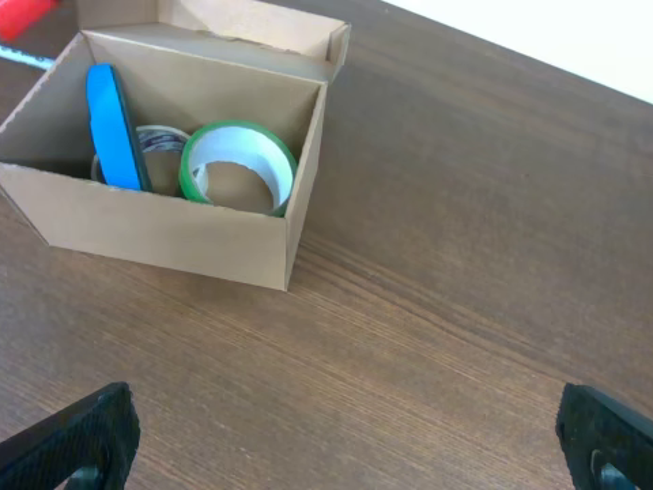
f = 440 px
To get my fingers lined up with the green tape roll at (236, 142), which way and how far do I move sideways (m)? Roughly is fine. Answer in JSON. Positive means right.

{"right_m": -0.10}

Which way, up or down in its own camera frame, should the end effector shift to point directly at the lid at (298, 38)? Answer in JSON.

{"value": "up"}

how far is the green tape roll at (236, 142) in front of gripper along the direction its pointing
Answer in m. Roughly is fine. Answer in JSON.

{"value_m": 0.29}

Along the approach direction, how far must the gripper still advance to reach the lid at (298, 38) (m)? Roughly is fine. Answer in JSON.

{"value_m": 0.42}

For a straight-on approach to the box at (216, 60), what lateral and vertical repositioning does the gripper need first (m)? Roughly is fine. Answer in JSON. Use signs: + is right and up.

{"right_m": -0.11, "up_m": 0.06}

